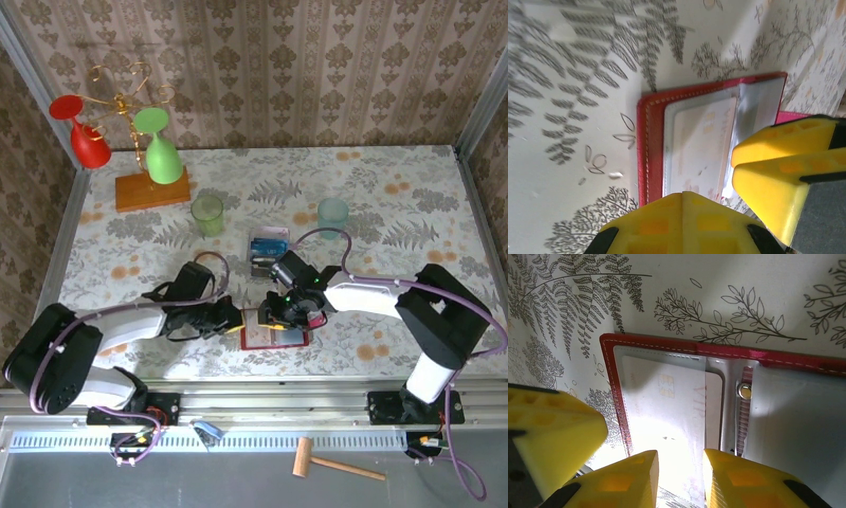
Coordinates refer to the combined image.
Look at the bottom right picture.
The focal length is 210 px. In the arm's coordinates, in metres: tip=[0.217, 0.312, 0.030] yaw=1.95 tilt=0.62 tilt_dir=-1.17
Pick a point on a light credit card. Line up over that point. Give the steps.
Light credit card: pixel (666, 412)
Where the gripper would land: (696, 441)
Error right in the image ~ -0.018 m
Error up in the image ~ 0.011 m
Image right, in the arm's axes = (cos(yaw), sin(yaw)) = (cos(1.95), sin(1.95)) = (-0.370, 0.929)
Image up, in the arm's axes = (-sin(yaw), cos(yaw)) = (-0.929, -0.370)
Move = error right * image right + error up * image up = -0.018 * (-0.370, 0.929) + 0.011 * (-0.929, -0.370) = (-0.004, -0.021) m
Target = tip + move = (0.217, 0.312) + (-0.004, -0.021) = (0.213, 0.291) m
Length of the move = sqrt((-0.004)**2 + (-0.021)**2) = 0.021 m
Lined up to begin with (within 0.02 m)? 0.021 >= 0.02, so no
